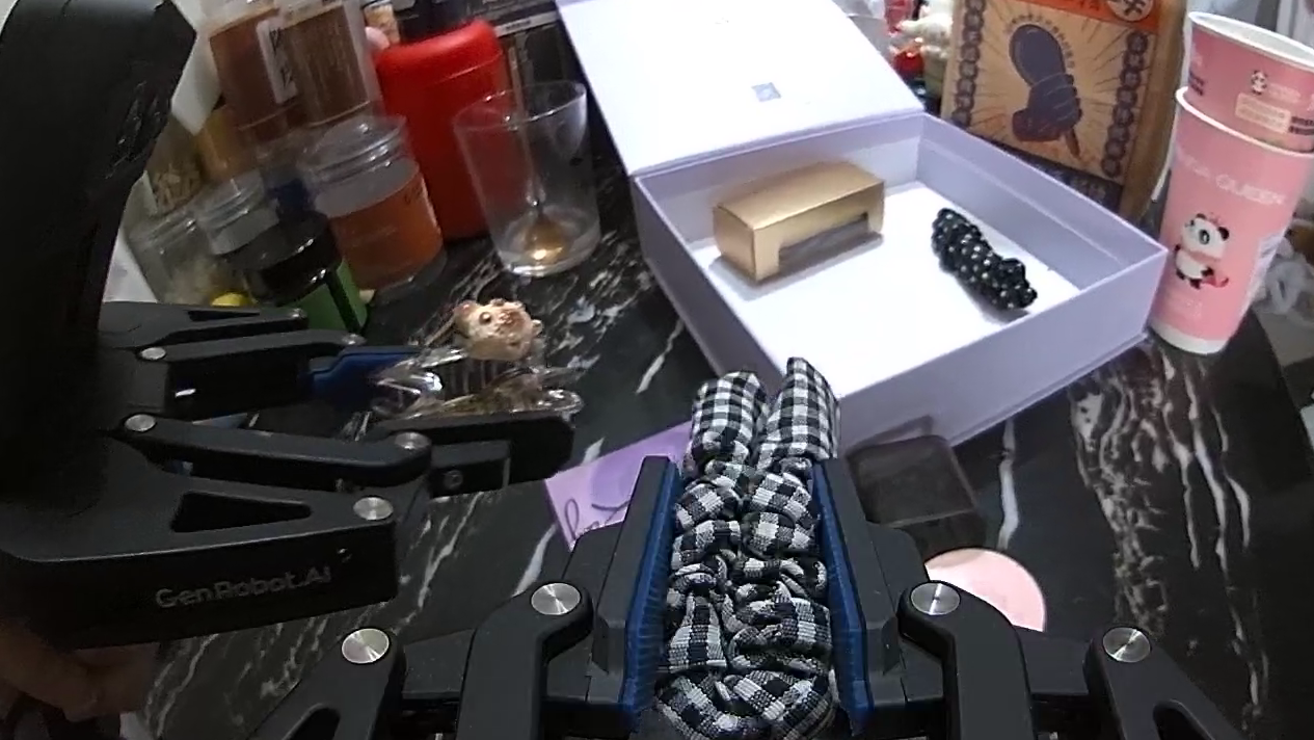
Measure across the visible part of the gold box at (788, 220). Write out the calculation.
True size ≈ 11.0 cm
Edges: (718, 250), (882, 181)
Apparent size = √((882 − 718)² + (250 − 181)²) = 178 px
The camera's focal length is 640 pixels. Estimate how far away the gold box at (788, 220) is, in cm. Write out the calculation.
Distance = focal length × true size ÷ apparent size = 640 × 11.0 ÷ 178 = 39.6 cm
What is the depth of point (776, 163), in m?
0.41
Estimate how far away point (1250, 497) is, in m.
0.22
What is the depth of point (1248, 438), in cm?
24.7
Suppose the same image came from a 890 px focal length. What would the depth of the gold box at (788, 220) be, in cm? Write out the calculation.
Distance = focal length × true size ÷ apparent size = 890 × 11.0 ÷ 178 = 55.0 cm
